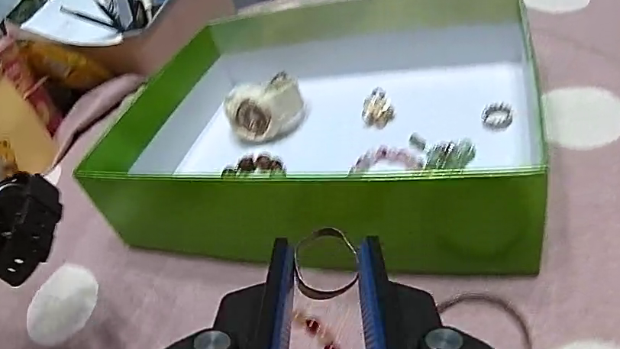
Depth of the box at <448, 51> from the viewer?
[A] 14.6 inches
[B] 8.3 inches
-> [A] 14.6 inches
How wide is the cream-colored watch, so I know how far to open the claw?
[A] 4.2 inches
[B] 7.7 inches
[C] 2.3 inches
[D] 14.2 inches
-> [C] 2.3 inches
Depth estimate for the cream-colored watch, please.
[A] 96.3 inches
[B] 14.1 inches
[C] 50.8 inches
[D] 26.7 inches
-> [B] 14.1 inches
